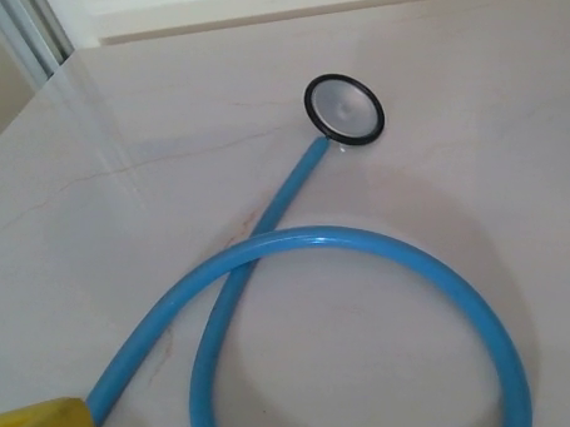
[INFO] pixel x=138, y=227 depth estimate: 25.6 cm
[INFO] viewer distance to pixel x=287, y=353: 18.2 cm
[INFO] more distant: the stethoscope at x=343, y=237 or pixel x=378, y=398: the stethoscope at x=343, y=237
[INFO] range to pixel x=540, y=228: 19.5 cm
